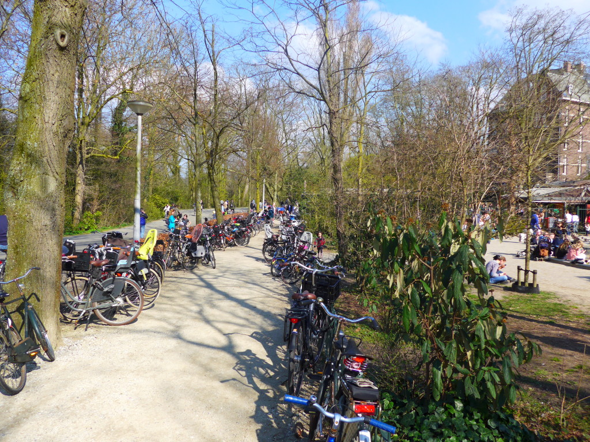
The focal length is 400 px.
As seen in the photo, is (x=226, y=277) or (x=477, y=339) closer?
(x=477, y=339)

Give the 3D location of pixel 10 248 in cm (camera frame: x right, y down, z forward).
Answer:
(-329, 32, 462)

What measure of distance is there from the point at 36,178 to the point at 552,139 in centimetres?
1344

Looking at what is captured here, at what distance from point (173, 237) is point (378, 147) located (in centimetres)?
593

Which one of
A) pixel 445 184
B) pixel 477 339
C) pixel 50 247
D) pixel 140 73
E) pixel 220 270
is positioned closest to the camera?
pixel 477 339

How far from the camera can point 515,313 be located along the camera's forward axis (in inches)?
284

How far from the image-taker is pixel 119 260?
6348 millimetres

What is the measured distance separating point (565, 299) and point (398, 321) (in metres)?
6.75

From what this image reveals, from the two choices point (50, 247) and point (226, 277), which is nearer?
point (50, 247)

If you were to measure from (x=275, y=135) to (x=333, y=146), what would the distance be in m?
25.6

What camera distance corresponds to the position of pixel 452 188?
554 cm

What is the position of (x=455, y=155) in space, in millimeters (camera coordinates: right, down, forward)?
(2336, -952, 5820)

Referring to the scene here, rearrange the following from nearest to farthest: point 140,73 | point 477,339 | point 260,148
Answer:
point 477,339 < point 140,73 < point 260,148

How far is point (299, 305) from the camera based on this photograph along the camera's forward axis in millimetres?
4402

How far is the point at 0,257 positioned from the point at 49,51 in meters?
8.90

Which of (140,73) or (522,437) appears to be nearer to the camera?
(522,437)

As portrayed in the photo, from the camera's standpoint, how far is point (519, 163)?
742 centimetres

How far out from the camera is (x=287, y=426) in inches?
135

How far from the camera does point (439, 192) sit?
651 centimetres

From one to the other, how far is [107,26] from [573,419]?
59.9 feet

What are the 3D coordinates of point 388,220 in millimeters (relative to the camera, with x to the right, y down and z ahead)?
(747, -2, 3211)

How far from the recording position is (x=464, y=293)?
2.88 m

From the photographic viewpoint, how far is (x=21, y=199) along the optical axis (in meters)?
4.59
